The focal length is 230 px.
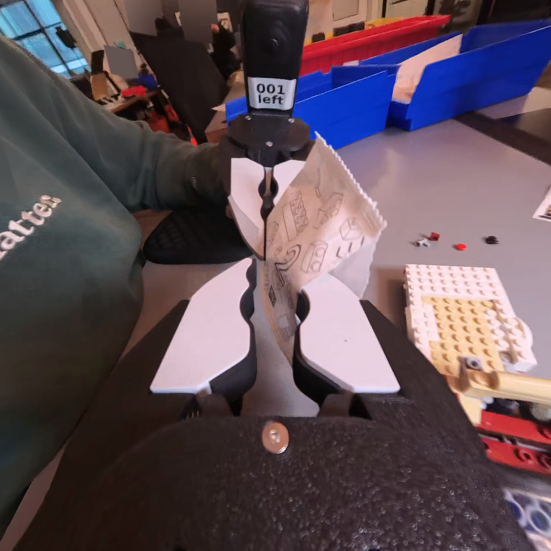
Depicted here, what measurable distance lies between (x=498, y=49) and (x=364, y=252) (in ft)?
1.862

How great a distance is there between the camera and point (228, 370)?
0.067m

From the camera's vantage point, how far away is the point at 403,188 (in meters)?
0.332

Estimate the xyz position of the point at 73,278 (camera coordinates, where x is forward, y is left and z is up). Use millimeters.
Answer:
(208, 182, -2)

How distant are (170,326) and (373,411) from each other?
68 millimetres

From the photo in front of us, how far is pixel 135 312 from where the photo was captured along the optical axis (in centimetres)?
26.2

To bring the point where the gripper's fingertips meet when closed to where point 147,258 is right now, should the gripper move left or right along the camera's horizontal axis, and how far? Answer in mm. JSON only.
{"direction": "left", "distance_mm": 182}

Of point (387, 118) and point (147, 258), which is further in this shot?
point (387, 118)

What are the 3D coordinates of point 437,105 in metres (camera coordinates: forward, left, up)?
(0.431, -0.301, 0.316)

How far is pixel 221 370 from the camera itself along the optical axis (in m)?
0.067

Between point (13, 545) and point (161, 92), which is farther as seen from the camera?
point (161, 92)

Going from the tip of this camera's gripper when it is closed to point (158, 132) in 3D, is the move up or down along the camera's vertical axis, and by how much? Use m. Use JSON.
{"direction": "up", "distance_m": 0.222}

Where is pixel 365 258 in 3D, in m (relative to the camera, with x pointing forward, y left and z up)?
(0.105, -0.041, 0.008)

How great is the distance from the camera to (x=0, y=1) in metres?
3.786

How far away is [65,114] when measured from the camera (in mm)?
276

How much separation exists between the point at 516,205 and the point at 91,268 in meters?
0.464

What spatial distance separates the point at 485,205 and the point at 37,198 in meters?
0.464

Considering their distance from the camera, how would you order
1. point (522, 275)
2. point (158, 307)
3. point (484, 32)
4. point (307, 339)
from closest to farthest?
point (307, 339)
point (522, 275)
point (158, 307)
point (484, 32)

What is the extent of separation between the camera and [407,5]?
440.0cm

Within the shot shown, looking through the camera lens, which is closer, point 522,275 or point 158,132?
point 522,275

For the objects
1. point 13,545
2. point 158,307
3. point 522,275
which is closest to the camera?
point 13,545

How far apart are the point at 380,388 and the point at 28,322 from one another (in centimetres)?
23.7

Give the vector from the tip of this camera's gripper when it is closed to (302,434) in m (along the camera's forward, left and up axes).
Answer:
(-0.094, -0.006, -0.043)

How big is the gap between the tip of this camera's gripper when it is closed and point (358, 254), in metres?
0.055

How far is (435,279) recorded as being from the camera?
0.193 meters

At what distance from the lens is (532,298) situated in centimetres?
18.9

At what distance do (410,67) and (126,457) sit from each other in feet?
2.593
